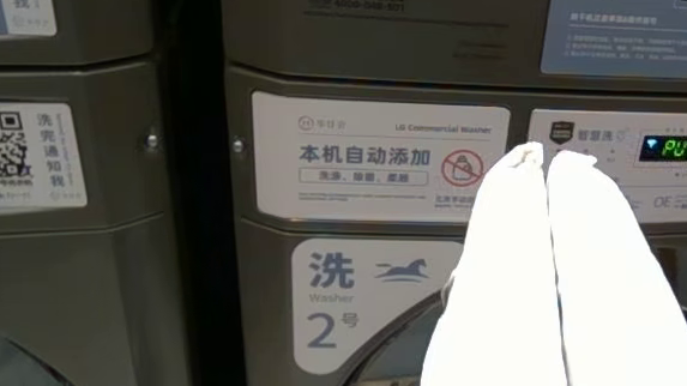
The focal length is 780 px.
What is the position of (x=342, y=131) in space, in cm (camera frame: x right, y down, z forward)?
(0.1, -4.6, 60.0)

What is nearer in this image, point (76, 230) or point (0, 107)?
point (0, 107)

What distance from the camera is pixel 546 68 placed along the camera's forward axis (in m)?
0.571

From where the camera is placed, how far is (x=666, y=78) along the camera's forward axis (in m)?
0.576

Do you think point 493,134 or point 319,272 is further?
point 319,272

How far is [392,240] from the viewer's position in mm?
654

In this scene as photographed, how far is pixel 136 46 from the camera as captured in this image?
0.594m

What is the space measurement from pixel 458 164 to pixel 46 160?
1.001 feet

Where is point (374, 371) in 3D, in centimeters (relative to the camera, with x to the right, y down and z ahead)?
(3.0, 16.7, 73.7)

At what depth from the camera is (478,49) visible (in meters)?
0.564

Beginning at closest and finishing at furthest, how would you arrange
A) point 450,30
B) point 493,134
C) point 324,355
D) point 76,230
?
point 450,30, point 493,134, point 76,230, point 324,355

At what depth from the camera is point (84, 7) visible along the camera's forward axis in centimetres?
56.4

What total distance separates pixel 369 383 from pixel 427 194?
0.721 ft

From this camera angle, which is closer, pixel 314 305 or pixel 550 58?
pixel 550 58

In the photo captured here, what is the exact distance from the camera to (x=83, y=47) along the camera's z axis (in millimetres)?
577

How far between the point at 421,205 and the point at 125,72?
0.787ft

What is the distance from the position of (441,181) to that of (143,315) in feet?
0.962

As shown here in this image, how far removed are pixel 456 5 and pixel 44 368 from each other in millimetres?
481

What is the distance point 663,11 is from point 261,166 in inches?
12.73

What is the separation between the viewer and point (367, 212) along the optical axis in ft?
2.099

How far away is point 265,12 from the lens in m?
0.559

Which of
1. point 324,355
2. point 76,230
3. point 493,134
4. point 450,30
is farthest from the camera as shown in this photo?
point 324,355

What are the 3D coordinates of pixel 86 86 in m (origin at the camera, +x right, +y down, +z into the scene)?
(-0.177, -0.074, 0.592)
